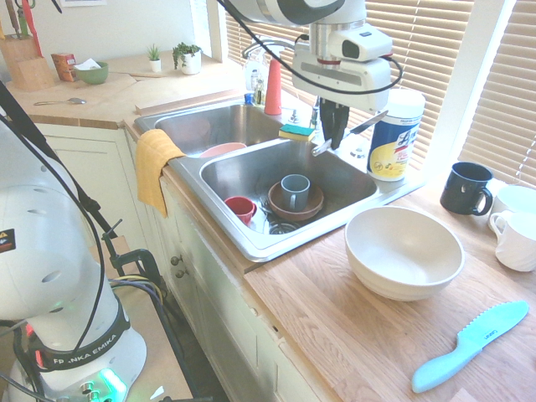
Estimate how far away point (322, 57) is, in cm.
53.7
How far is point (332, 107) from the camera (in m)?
0.61
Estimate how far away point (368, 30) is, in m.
0.50
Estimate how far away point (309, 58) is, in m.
0.58
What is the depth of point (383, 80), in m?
0.50
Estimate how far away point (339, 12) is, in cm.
47.6
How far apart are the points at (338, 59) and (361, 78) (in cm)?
5.2
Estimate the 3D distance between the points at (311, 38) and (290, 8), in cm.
11.3
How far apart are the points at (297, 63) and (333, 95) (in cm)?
10.2
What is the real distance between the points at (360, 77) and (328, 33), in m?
0.08
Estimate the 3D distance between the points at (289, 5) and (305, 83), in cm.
20.5
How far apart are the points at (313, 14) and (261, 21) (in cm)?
9.3
